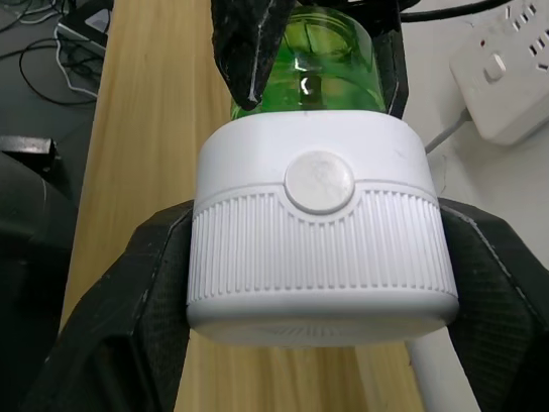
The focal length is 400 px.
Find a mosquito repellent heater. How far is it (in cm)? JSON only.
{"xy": [320, 245], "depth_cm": 6.8}
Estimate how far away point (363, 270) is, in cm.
6.7
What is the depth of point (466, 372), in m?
0.075
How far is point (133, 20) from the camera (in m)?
0.468
